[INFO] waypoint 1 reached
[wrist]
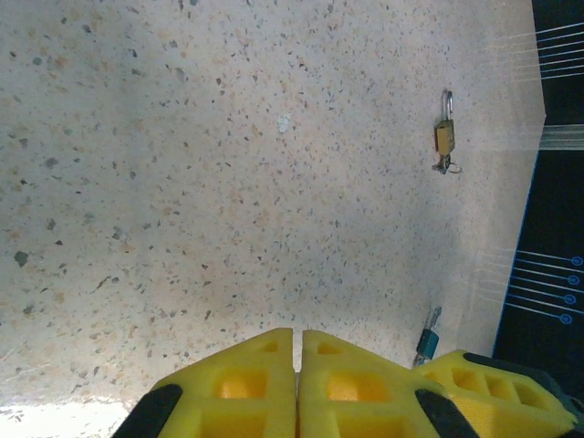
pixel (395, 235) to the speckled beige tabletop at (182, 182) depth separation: 14.1 cm
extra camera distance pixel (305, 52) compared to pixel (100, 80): 6.6 cm
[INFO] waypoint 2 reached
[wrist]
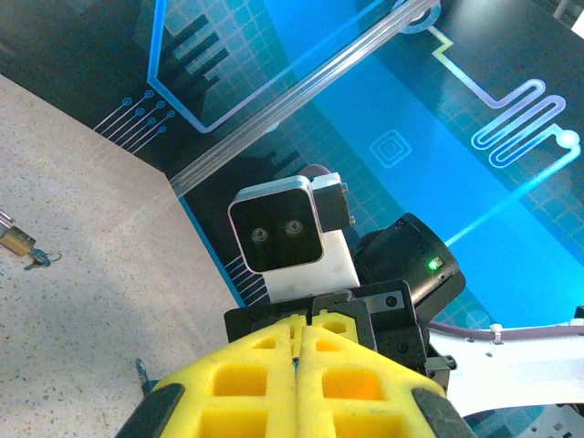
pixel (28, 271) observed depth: 32.9 cm
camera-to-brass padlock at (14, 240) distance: 32.6 cm
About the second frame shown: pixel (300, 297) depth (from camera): 19.5 cm
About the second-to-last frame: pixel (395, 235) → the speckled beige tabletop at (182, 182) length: 18.9 cm
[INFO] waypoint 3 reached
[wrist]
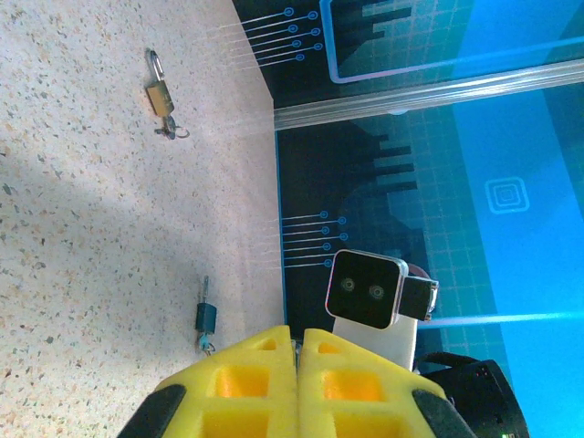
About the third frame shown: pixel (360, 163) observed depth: 81.6 cm
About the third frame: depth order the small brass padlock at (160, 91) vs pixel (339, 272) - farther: The small brass padlock at (160, 91)
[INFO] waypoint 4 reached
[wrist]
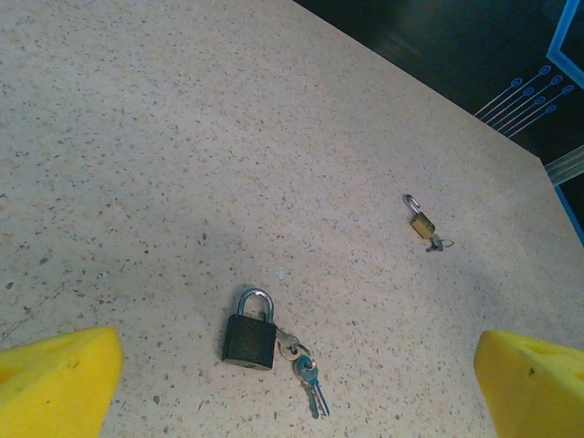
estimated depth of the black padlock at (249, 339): 22.0 cm
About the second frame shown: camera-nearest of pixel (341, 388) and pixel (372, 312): Pixel (341, 388)
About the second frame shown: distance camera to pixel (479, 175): 75.2 cm
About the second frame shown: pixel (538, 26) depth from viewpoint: 78.6 cm
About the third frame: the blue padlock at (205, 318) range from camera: 32.9 cm
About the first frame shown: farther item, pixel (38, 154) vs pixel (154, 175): Pixel (154, 175)
